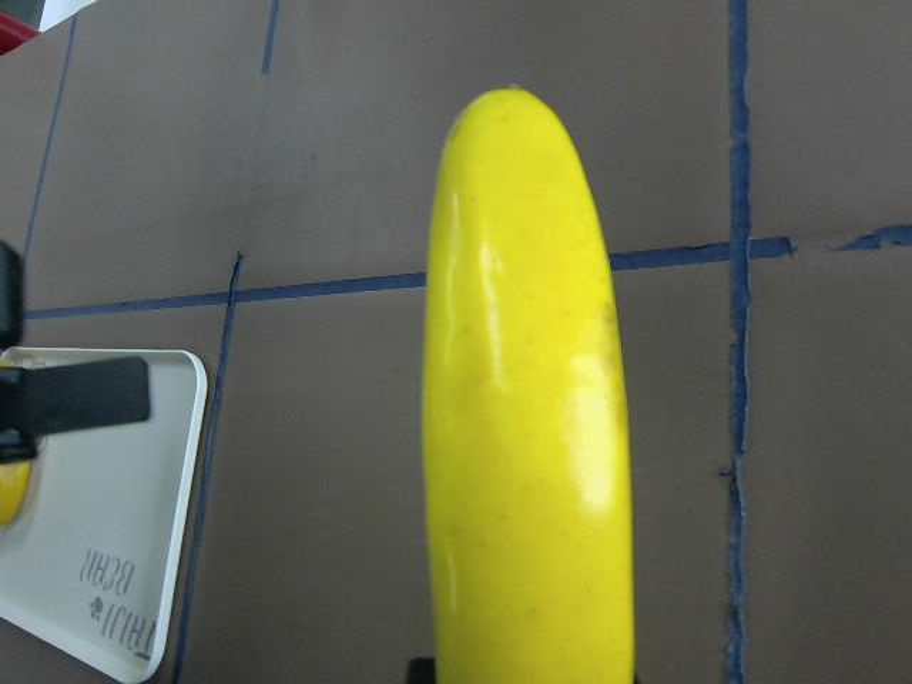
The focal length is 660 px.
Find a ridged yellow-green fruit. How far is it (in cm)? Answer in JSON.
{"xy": [527, 459], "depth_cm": 11.0}
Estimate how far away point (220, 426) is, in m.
0.537
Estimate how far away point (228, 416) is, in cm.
53.3
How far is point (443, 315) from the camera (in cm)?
12.7
